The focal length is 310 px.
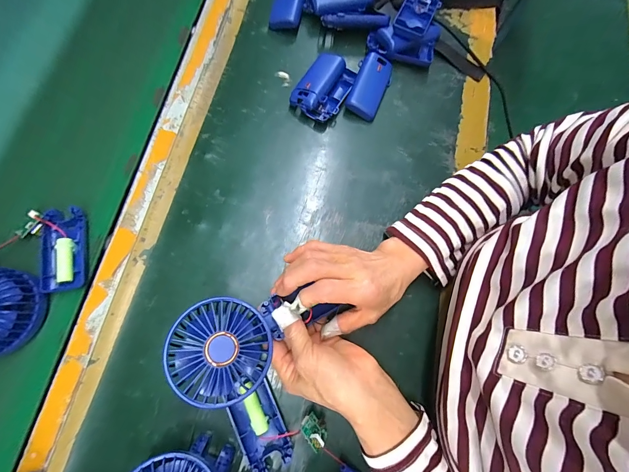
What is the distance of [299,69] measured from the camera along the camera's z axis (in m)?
0.434

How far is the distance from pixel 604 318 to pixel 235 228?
0.329 meters

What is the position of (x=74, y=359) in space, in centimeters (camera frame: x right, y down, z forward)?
(-24.7, 12.7, 31.5)

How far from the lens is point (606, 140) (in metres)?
0.248

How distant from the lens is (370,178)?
0.394 metres

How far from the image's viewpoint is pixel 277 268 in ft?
1.174

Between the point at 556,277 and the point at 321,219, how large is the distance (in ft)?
0.766

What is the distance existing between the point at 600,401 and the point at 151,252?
1.305 feet

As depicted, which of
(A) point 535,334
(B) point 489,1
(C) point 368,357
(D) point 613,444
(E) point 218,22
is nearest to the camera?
(D) point 613,444

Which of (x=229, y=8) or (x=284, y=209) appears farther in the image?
(x=229, y=8)

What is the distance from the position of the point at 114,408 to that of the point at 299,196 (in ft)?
0.972

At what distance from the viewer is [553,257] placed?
0.744 feet

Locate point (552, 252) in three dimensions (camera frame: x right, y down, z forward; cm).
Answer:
(17.8, 1.2, 22.8)

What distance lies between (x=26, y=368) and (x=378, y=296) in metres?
0.585

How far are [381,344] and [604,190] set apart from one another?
0.235 m

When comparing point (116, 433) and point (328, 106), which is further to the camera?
point (328, 106)

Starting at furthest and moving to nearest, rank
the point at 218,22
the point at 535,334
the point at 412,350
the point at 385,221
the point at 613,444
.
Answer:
the point at 218,22 → the point at 385,221 → the point at 412,350 → the point at 535,334 → the point at 613,444

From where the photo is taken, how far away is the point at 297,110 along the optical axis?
420mm

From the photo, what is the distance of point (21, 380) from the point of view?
48.1 centimetres

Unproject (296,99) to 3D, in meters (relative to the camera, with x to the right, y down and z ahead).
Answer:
(-0.023, -0.178, 0.399)

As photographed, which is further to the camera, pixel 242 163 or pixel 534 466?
pixel 242 163

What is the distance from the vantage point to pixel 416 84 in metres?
0.442

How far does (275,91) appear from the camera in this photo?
421mm
